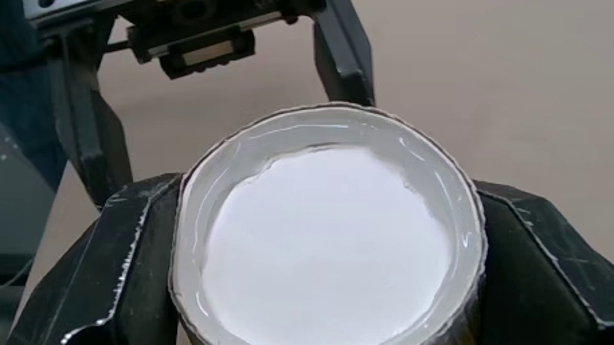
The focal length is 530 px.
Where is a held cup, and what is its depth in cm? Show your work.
Location: (331, 235)
Edges: (175, 236), (484, 267)
Apparent size = √((484 − 175)² + (267 − 236)²) = 311 px
Physical size ≈ 4.9 cm
Depth = focal length × physical size ÷ apparent size = 530 × 4.9 ÷ 311 = 8.4 cm
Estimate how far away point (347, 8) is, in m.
0.166
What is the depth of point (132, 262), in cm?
6.9
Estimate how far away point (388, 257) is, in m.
0.084
